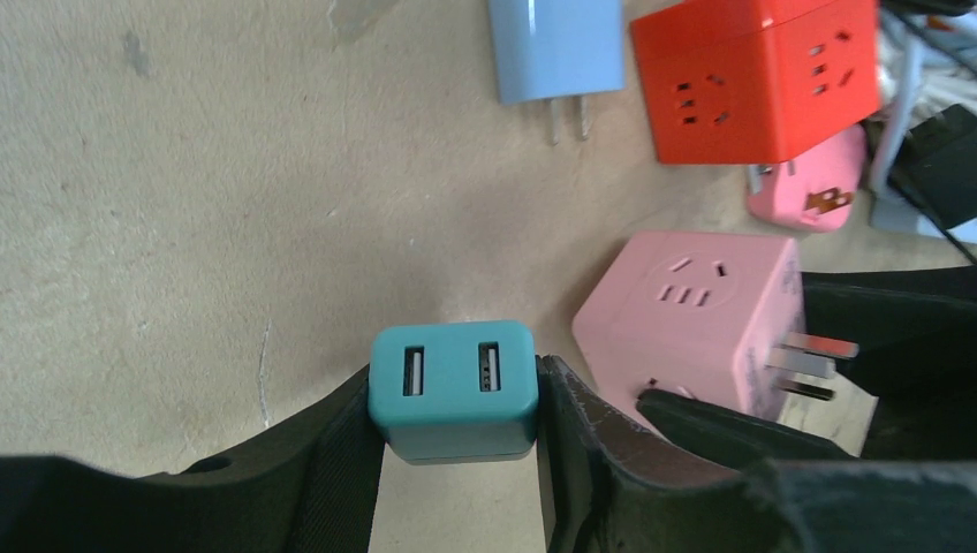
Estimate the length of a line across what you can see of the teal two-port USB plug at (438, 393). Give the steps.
Real span ≈ 3.8 cm
Endpoints: (369, 398), (537, 388)
Apparent span = √((537 - 369)² + (398 - 388)²) = 168 px
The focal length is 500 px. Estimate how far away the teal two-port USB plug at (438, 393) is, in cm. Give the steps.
Depth = focal length × real span / apparent span = 500 × 3.8 / 168 = 11.3 cm
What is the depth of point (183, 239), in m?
0.141
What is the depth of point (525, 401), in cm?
11.2
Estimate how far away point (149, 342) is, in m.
0.142
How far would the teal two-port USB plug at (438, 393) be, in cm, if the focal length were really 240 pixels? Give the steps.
Depth = focal length × real span / apparent span = 240 × 3.8 / 168 = 5.4 cm
